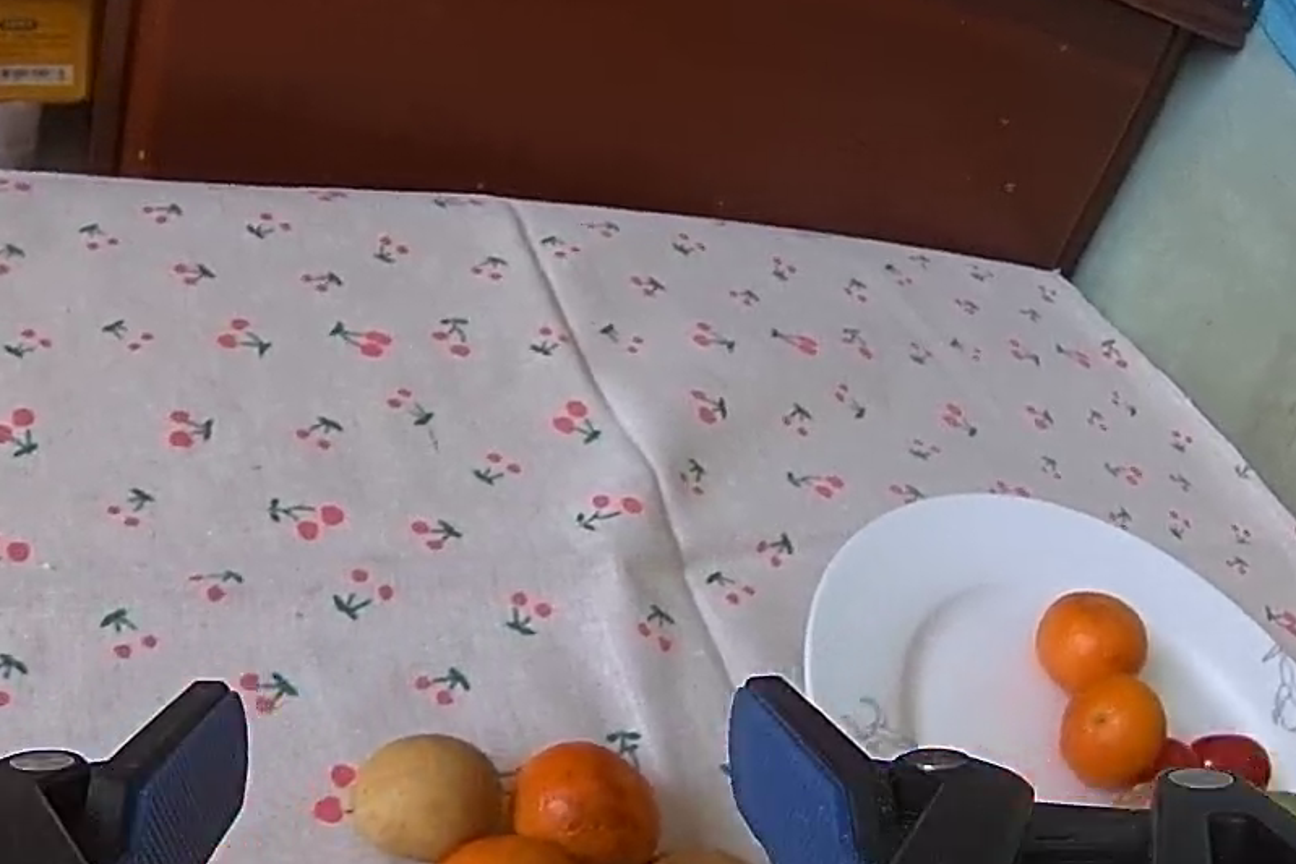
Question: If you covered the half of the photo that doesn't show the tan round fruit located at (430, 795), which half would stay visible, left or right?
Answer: Left.

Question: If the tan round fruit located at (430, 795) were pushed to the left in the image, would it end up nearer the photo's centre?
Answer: No.

